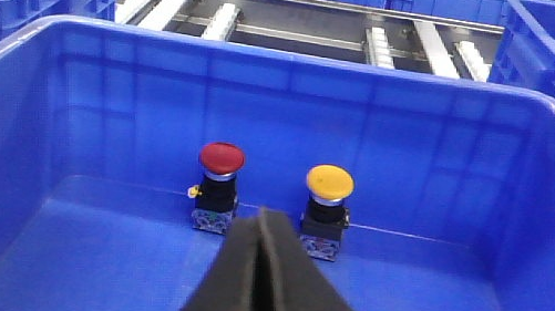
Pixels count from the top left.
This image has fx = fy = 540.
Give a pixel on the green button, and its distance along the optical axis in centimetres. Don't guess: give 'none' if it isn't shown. none
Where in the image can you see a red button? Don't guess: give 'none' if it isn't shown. (222, 161)
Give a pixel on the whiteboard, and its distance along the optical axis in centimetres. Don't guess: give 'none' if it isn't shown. none
